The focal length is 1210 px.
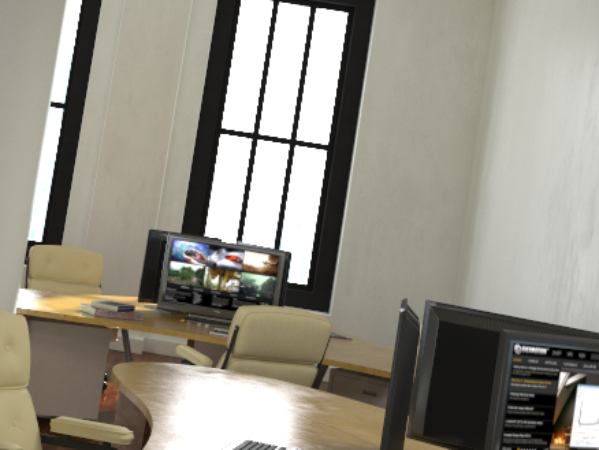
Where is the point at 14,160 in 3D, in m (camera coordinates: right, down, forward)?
(-1.31, -0.29, 5.46)

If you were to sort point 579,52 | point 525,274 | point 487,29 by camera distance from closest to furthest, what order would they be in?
point 579,52
point 525,274
point 487,29

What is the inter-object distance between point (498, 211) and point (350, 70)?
7.69 ft

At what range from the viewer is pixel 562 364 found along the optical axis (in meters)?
3.75

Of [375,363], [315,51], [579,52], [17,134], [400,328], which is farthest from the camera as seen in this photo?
[315,51]

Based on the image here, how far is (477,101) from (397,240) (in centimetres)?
160

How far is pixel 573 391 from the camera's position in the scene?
379cm

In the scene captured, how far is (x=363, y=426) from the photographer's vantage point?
4993 mm

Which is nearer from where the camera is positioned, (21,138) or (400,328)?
(400,328)

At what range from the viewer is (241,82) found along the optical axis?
64.7 feet

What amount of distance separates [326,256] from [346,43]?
2.20 m

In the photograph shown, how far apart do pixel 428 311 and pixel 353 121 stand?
7.91m

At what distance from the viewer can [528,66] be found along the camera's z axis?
10656 mm

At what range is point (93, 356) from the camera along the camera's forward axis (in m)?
7.66

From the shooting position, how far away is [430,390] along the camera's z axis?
14.9 ft

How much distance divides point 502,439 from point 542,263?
5980 millimetres

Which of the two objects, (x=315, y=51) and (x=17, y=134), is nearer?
(x=17, y=134)

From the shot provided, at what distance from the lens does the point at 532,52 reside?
10.6 meters

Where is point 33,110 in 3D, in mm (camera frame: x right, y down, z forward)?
(-1232, -529, 5507)

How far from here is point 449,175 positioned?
12.3 meters

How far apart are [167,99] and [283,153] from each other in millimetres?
8326

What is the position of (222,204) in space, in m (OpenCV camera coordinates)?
(-1.27, -0.34, 19.72)

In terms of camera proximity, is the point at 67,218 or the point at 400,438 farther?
the point at 67,218
